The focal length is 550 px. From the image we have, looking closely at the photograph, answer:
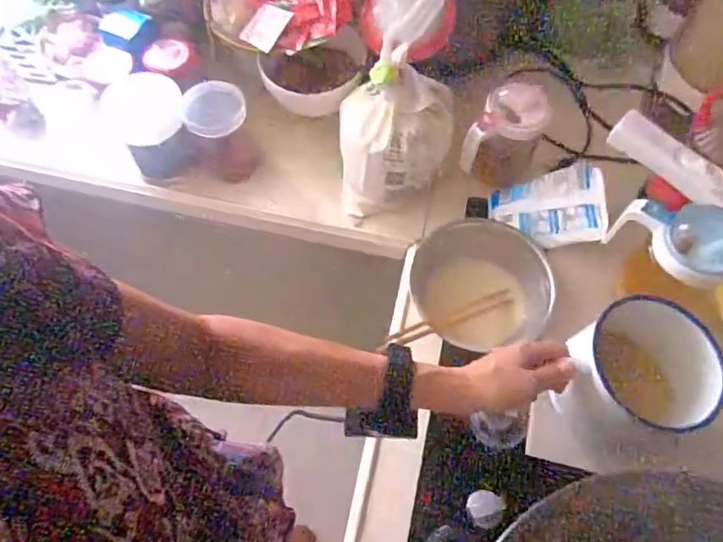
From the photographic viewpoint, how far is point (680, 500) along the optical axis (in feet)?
1.698

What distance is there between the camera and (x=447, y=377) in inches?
19.04

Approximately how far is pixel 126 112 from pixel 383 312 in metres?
0.439

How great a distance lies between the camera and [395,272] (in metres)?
0.766

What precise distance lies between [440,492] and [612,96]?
0.590 m

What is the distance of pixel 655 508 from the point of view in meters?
0.523

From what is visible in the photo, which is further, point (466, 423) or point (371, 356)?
point (466, 423)

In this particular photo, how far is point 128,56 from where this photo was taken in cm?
74.2

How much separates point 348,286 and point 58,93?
0.503m

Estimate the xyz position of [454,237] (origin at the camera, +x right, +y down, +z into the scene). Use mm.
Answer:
(121, -44, 722)

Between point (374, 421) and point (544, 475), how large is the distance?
20.6 centimetres

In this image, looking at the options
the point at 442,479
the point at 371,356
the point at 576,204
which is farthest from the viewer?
the point at 576,204

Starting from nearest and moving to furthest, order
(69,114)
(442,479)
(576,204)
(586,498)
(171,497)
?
(171,497) → (586,498) → (442,479) → (576,204) → (69,114)

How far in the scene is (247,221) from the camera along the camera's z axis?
2.579ft

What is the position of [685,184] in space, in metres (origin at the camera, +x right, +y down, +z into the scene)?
(0.369, -0.099, 0.629)

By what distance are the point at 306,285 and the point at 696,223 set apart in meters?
0.497

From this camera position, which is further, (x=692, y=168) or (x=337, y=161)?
(x=337, y=161)

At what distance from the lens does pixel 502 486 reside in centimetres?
58.4

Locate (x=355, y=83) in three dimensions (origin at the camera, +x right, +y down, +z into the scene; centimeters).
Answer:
(-0.7, -23.7, 69.6)

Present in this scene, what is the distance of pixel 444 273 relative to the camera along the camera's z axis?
73.5cm

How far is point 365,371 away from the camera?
47.8 centimetres

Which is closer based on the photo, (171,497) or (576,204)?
(171,497)

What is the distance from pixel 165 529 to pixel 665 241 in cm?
52.4
